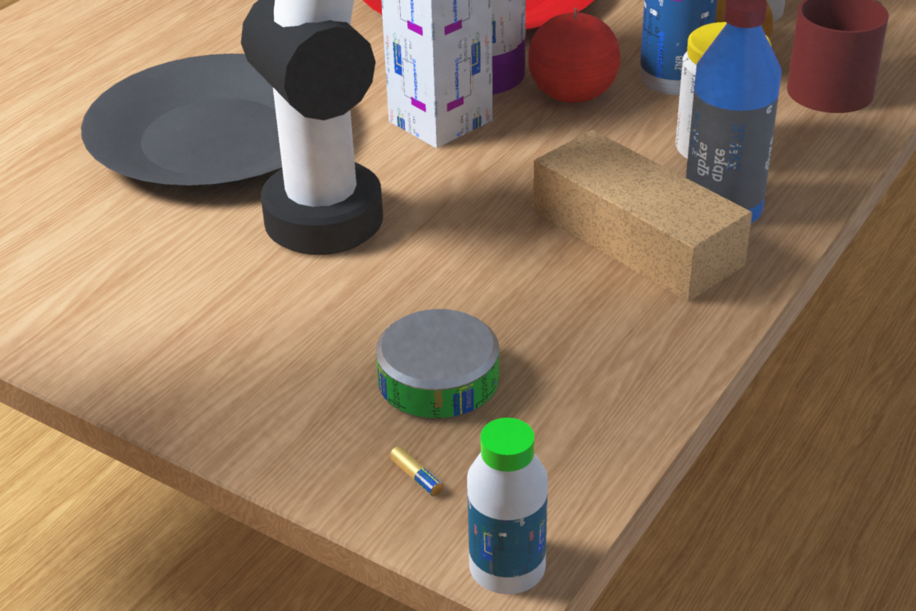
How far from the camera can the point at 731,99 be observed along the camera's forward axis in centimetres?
104.1

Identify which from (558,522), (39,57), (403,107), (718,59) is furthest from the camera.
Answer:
(39,57)

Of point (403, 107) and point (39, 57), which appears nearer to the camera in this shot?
point (403, 107)

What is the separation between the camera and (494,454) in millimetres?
764

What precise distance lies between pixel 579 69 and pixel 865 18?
0.271 meters

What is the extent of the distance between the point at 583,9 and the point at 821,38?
0.291 meters

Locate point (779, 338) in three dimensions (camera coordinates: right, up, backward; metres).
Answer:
(0.241, -0.025, -1.039)

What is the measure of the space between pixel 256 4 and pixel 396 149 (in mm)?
224

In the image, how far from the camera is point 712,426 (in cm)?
95.4

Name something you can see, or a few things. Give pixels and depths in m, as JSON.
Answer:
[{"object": "can", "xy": [438, 363], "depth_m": 0.933}, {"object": "mug", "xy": [836, 55], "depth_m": 1.214}]

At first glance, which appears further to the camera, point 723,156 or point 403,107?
point 403,107

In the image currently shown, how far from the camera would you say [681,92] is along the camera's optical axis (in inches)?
45.80

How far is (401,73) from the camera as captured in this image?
1.206 m

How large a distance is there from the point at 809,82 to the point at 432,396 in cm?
52.9

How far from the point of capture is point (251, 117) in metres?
1.257

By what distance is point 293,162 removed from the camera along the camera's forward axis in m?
1.066

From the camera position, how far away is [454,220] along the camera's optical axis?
3.701 feet

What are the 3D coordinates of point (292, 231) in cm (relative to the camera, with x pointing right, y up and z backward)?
(-12.9, 5.8, -108.1)
